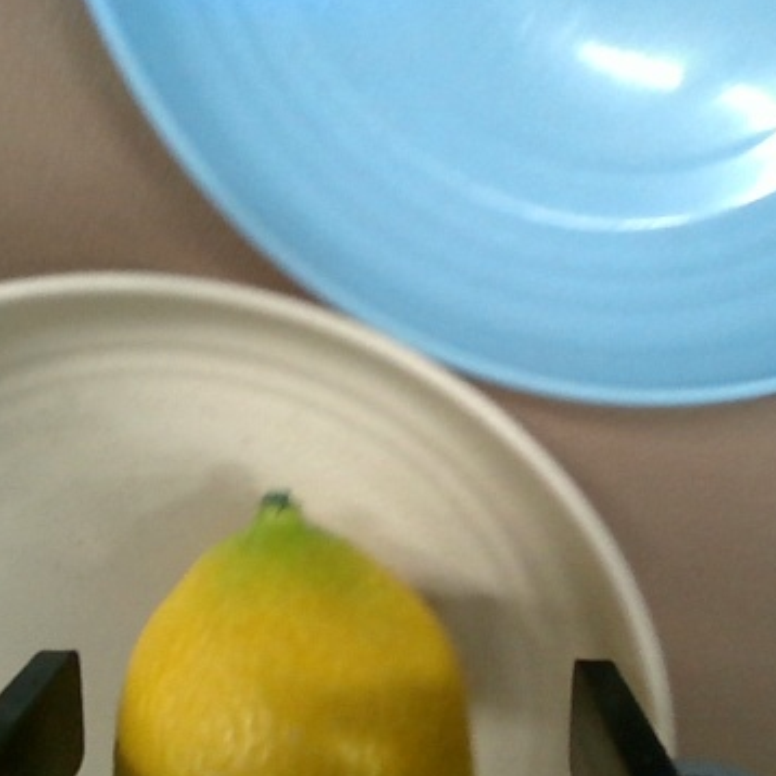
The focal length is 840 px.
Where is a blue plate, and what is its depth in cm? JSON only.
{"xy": [631, 128], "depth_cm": 15.5}
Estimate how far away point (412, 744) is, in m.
0.132
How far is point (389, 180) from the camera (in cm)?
15.0
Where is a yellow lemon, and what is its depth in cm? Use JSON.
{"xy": [295, 731], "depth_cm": 12.5}
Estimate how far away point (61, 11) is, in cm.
14.9
